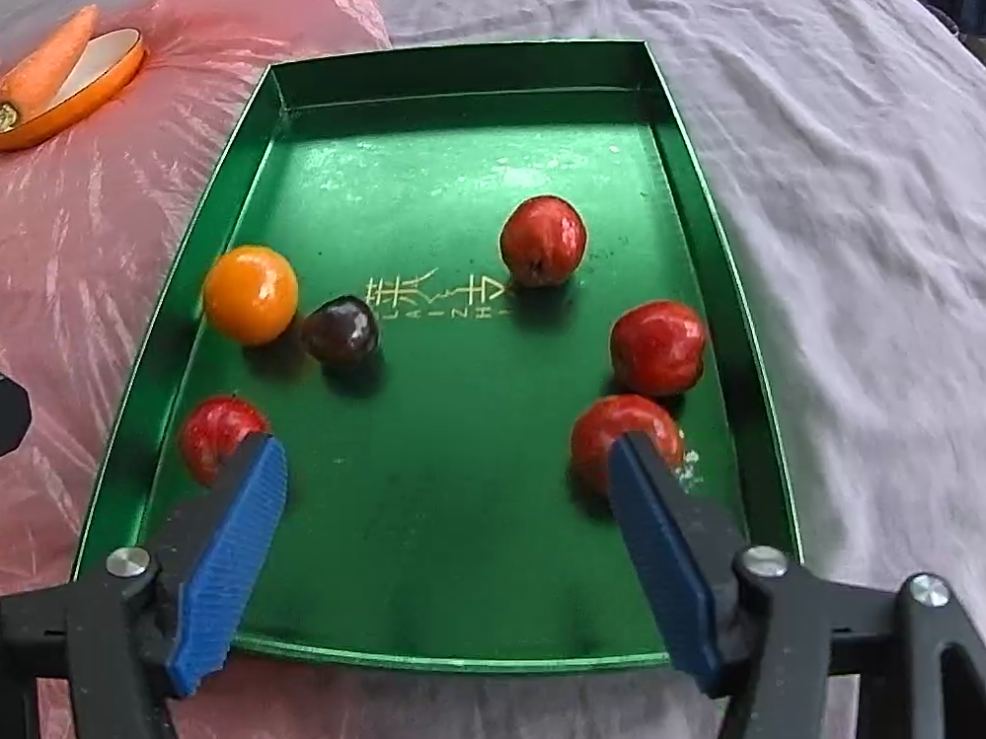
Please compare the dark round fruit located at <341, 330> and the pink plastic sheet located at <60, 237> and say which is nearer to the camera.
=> Should be the dark round fruit.
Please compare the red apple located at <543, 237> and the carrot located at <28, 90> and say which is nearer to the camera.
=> Should be the red apple.
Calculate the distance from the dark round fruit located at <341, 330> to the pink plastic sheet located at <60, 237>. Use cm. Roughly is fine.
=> 20cm
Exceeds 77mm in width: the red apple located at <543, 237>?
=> nope
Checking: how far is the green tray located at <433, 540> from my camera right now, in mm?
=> Approximately 183mm.
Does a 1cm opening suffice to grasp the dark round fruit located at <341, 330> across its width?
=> nope
